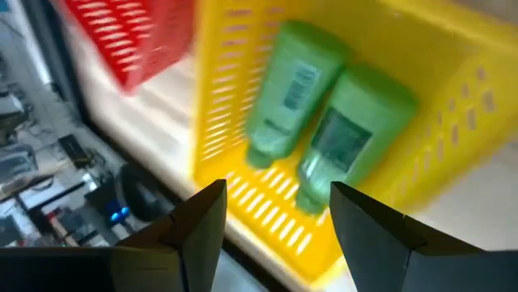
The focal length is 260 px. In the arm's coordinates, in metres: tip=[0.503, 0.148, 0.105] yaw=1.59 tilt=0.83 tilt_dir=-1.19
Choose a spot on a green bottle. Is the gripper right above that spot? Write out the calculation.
Green bottle: at (371, 109)
Spot straight below the gripper: (336, 154)
Error right in the picture ≈ 0.010 m
Error up in the picture ≈ 0.027 m
Picture right, in the arm's axes = (cos(yaw), sin(yaw)) = (cos(1.59), sin(1.59)) = (-0.019, 1.000)
Picture up, in the arm's axes = (-sin(yaw), cos(yaw)) = (-1.000, -0.019)
Move = error right * picture right + error up * picture up = 0.010 * (-0.019, 1.000) + 0.027 * (-1.000, -0.019) = (-0.027, 0.009) m
Target = tip + move = (0.503, 0.148) + (-0.027, 0.009) = (0.476, 0.157) m
Distance to move = sqrt((-0.027)^2 + 0.009^2) = 0.028 m
Lined up (within 0.02 m)? 0.028 >= 0.02, so no
